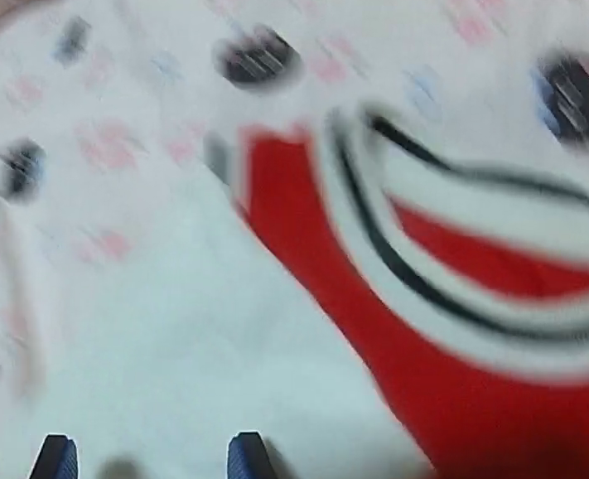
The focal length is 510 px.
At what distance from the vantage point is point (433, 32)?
0.172m

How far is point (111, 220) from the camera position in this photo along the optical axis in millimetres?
188

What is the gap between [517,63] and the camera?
157mm

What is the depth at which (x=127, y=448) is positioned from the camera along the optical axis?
127mm

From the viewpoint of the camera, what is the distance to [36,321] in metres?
0.170

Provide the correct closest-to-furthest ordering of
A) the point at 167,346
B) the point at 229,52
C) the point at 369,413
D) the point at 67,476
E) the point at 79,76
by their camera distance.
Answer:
the point at 67,476 → the point at 369,413 → the point at 167,346 → the point at 229,52 → the point at 79,76

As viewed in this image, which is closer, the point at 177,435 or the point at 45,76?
the point at 177,435

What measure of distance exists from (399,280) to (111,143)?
0.476 ft

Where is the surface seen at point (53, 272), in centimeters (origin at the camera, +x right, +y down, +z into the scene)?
(-9.4, 1.2, 18.3)

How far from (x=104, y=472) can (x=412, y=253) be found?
0.107 m

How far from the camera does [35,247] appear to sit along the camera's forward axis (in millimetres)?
196

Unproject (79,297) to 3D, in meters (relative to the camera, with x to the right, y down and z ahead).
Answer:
(-0.076, 0.020, 0.170)

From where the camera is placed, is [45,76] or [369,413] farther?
[45,76]

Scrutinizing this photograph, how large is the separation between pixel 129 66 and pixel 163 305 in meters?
0.144

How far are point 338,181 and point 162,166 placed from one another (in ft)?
0.248

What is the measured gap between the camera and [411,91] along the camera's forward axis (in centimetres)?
17.0

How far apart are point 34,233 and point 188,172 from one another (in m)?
0.079

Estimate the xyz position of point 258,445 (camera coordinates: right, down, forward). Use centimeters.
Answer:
(-0.7, 4.7, 11.0)

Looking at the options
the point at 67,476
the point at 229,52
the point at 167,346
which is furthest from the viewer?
the point at 229,52

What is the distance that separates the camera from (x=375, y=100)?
6.84 inches

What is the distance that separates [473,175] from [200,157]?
3.84 inches

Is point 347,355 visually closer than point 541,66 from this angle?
Yes

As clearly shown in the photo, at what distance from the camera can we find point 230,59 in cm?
20.5
